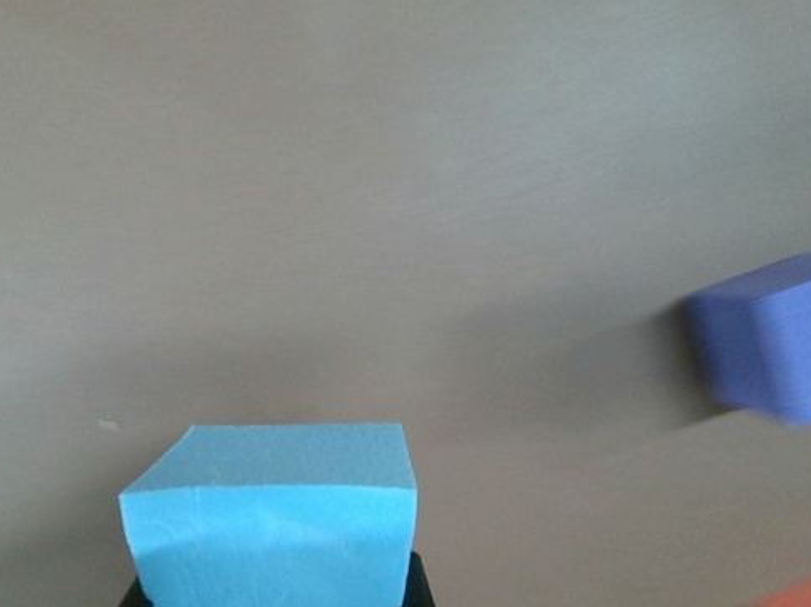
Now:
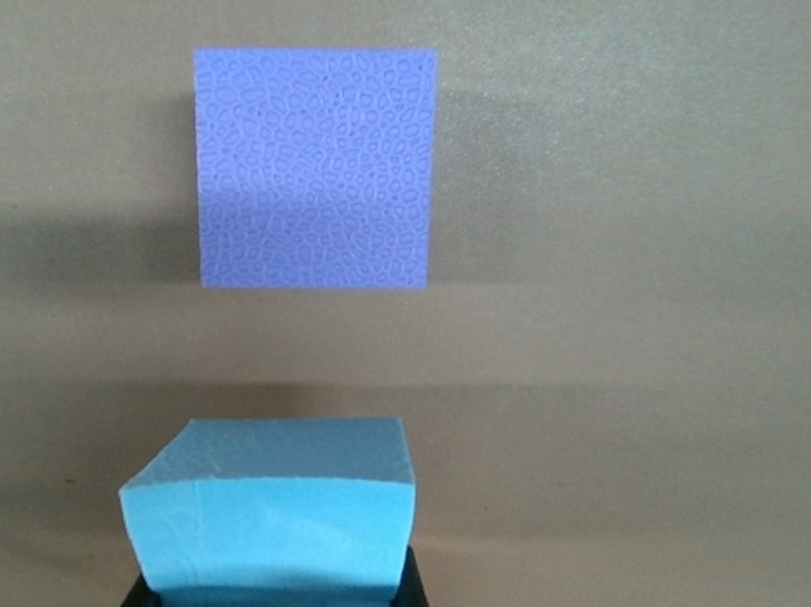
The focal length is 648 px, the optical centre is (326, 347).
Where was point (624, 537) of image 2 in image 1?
out of view
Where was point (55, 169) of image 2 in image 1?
[592, 387]
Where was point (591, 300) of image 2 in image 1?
out of view
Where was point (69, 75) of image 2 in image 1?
[589, 328]
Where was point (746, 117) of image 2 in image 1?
out of view
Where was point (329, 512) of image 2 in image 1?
moved
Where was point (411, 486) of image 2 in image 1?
moved
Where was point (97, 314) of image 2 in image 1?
[638, 470]
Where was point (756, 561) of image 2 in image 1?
out of view
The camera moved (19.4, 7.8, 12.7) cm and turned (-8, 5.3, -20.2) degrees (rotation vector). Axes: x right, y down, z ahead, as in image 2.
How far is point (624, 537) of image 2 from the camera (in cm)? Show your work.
Match in image 1: out of view, so can't triangulate
Depth by eye ≈ 25.9 cm
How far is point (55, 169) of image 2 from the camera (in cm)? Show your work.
Match in image 1: (592, 387)
Lens distortion: small
Corrected for the turn = (592, 387) rotated by (8, -5.3, 20.2) degrees = (510, 374)
Parallax in x = 510 − 55 = 455 px
Pixels from centre = 510 − 326 = 184 px
Depth = (focal length × move right − pixels from centre × move ahead) / parallax = (648 × 19.4 − 184 × 12.7) / 455 = (12571.2 − 2336.8) / 455 = 10234.4 / 455 = 22.5 cm
